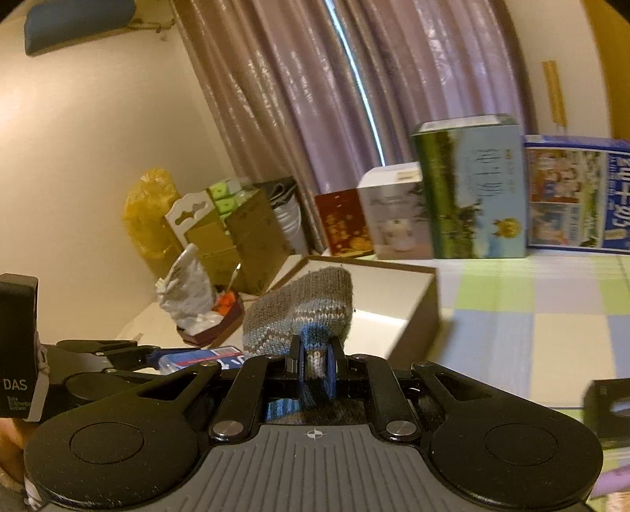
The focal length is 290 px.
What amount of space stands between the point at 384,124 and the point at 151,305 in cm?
159.9

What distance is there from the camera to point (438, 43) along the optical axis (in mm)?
911

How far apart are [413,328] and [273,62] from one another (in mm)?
1596

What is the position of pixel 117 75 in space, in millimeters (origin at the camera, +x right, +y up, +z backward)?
(-1157, 1154, -1132)

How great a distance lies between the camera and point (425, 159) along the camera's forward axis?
1.541ft

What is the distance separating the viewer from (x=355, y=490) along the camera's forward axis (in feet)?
0.131

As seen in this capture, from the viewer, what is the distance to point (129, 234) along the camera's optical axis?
4.569 feet

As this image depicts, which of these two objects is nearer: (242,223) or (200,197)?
(242,223)

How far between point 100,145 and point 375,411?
1.767 metres

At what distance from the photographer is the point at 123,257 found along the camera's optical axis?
1.382 m

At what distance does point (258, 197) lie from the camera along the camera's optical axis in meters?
1.375

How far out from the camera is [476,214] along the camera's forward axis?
0.488 metres

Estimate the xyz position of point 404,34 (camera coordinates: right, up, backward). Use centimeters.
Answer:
(40.6, 108.0, -96.6)

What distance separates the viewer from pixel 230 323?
1095 mm

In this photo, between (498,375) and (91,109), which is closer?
(498,375)

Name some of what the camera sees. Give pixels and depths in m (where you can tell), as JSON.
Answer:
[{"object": "checked cloth", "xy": [532, 315], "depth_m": 0.378}, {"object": "black box", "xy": [608, 406]}]

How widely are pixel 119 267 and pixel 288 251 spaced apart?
971 millimetres
